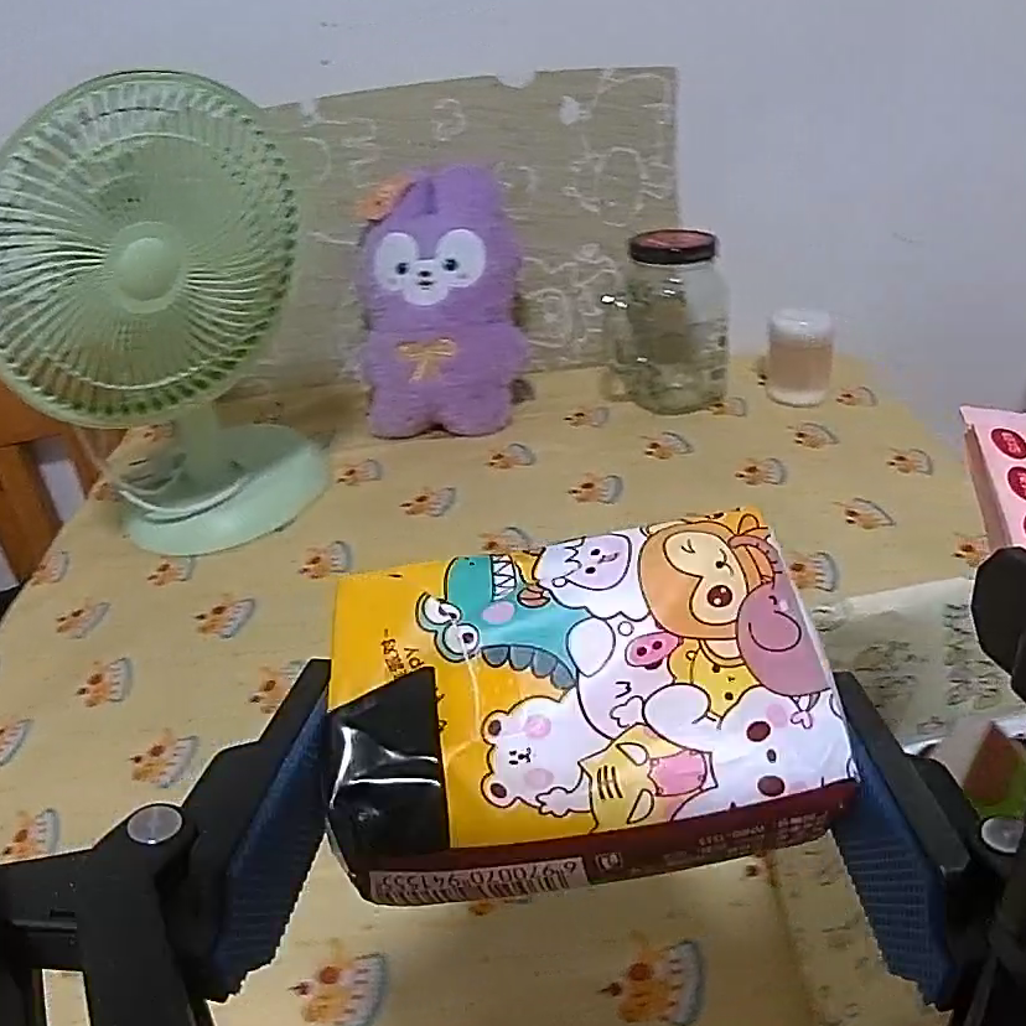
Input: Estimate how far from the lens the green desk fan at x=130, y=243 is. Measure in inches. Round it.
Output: Approx. 14 in
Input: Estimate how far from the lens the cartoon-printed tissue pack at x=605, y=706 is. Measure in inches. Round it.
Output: Approx. 4 in
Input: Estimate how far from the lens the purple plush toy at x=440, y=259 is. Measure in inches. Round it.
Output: Approx. 23 in
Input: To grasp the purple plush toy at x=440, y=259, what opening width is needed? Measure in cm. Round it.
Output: Approx. 12 cm
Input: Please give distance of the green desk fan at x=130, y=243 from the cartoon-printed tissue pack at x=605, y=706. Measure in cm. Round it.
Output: Approx. 39 cm
